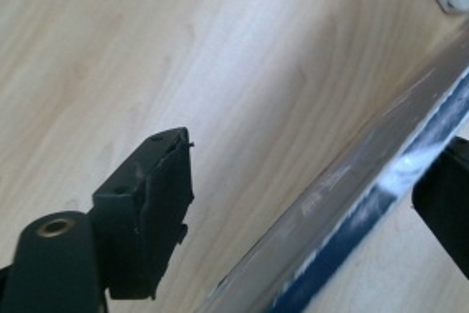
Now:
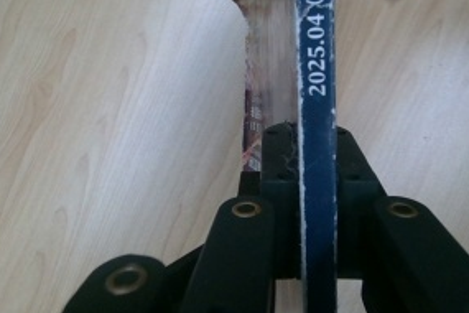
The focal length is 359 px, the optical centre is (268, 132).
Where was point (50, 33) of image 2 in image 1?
[95, 17]
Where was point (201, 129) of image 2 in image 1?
[241, 128]
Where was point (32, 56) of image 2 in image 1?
[72, 37]
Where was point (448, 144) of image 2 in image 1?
out of view
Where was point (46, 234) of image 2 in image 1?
hidden
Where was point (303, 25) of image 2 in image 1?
moved
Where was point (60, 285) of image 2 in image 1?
hidden
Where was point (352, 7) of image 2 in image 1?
[411, 20]
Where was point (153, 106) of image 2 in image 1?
[192, 99]
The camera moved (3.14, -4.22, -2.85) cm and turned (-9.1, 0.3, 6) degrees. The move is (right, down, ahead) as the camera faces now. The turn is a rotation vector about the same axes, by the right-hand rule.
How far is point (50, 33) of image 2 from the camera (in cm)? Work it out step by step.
Same point in image 1: (95, 17)
Lens distortion: small
Corrected for the turn = (95, 17) rotated by (9.1, -0.3, -6) degrees = (67, -29)
Disparity in y = -29 - 33 = -62 px
Pixels from centre = -29 - 132 = -161 px
Depth = (focal length * move down - pixels from centre * move ahead) / disparity = (359 * (-4.22) - (-161) * (-2.85)) / (-62) = (-1514.98 - 458.85) / (-62) = -1973.83 / (-62) = 31.8 cm
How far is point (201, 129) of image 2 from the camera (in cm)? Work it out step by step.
Same point in image 1: (241, 128)
Lens distortion: small
Corrected for the turn = (241, 128) rotated by (9.1, -0.3, -6) degrees = (235, 73)
Disparity in y = 73 - 129 = -56 px
Pixels from centre = 73 - 132 = -59 px
Depth = (focal length * move down - pixels from centre * move ahead) / disparity = (359 * (-4.22) - (-59) * (-2.85)) / (-56) = (-1514.98 - 168.15) / (-56) = -1683.13 / (-56) = 30.1 cm
